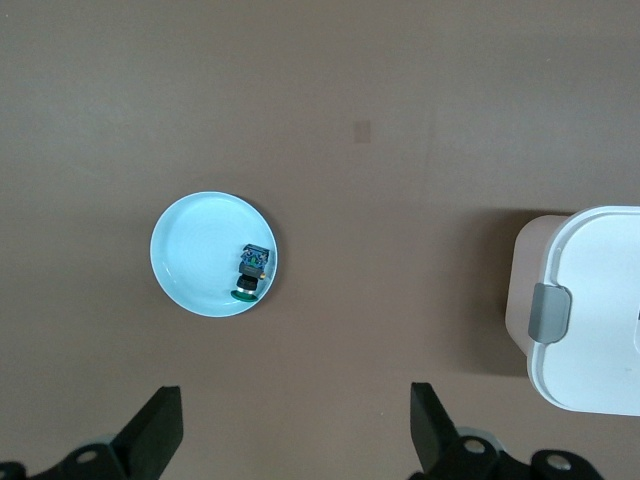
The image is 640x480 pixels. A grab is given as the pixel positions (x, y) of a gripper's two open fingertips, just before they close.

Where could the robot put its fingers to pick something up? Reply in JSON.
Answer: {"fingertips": [[231, 278], [254, 311]]}

